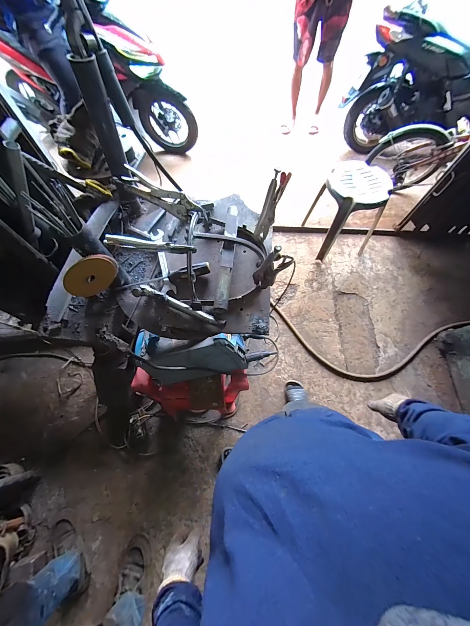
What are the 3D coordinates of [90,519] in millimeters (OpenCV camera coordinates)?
(-628, 897, 1129)

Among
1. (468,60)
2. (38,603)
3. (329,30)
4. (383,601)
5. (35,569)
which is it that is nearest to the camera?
(383,601)

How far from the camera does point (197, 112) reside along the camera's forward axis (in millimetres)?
2242

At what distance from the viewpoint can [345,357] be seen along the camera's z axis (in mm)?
1404

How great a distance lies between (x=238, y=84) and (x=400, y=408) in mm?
2706

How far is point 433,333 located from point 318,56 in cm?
214.7

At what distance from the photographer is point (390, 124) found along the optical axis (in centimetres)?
193.9

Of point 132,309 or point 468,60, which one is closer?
point 132,309

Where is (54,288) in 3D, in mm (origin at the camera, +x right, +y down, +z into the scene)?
(-390, -52, 561)

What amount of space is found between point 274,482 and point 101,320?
21.84 inches

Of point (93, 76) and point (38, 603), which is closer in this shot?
point (93, 76)

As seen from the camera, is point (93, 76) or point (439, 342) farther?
point (439, 342)

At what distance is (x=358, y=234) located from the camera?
5.453 ft

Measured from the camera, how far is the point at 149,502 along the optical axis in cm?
116.5

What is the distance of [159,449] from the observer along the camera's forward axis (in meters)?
1.23

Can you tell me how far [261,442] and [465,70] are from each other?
8.315ft

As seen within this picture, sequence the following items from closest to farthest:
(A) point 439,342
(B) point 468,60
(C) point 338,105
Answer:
(A) point 439,342, (B) point 468,60, (C) point 338,105

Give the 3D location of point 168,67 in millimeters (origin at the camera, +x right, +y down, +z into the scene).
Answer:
(-515, -1907, 2019)

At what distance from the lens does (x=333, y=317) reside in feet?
4.86

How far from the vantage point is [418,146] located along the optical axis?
5.077ft

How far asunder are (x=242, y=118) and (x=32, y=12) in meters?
1.51

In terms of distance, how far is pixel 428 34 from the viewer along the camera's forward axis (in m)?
1.60

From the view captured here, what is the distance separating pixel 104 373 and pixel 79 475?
47.3cm
